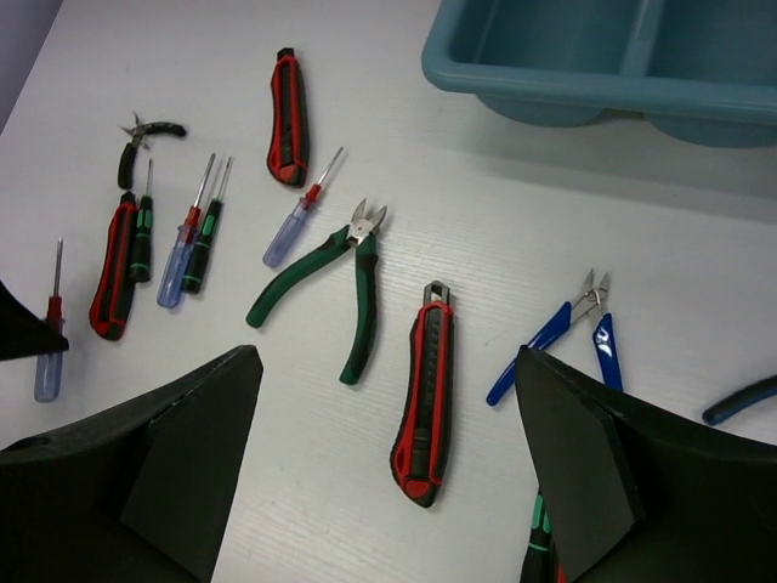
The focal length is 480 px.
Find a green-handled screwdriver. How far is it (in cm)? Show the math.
Position in the image: (200, 254)
Opposite edges: (188, 293), (232, 158)
Size in the image = √((232 − 188)² + (293 − 158)²) = 142 px
Physical size ≈ 14.5 cm
Distance from the camera = focal length × physical size ÷ size in the image = 480 × 14.5 ÷ 142 = 49.0 cm
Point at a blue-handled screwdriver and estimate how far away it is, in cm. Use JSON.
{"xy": [50, 363], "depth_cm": 48.5}
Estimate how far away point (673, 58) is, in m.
0.348
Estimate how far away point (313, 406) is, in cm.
38.5
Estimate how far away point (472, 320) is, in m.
0.360
